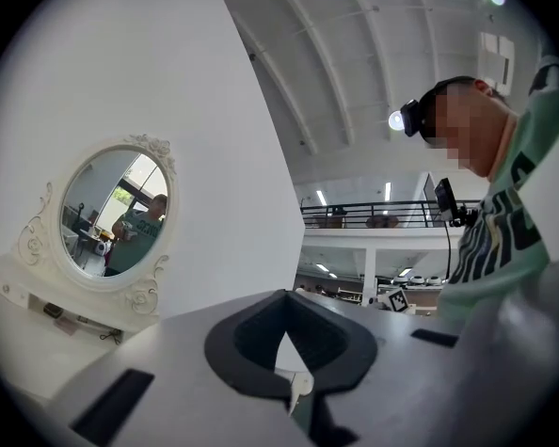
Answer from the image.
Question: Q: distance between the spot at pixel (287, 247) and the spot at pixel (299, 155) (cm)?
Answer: 485.9

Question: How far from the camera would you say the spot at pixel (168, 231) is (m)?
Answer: 0.579

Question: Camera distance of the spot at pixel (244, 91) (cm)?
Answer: 94.9

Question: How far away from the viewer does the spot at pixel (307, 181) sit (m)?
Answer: 5.411

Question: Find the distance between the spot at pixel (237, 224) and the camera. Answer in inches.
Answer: 37.4

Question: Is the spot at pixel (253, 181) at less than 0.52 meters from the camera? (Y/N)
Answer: N

